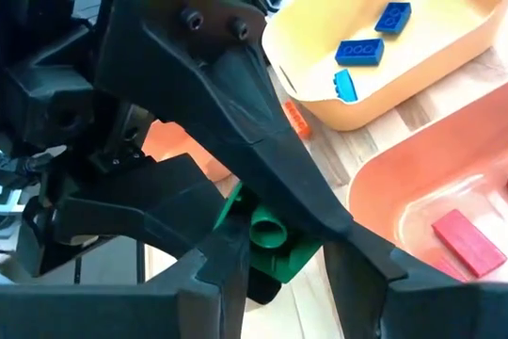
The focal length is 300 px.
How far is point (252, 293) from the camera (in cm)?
10.3
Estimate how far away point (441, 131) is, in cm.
27.8
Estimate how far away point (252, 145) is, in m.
0.077
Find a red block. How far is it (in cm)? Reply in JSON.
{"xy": [459, 234], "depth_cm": 29.8}
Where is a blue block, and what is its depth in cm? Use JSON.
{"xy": [358, 52], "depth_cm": 44.5}
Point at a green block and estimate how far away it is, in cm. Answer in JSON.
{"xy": [283, 249], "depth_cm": 10.8}
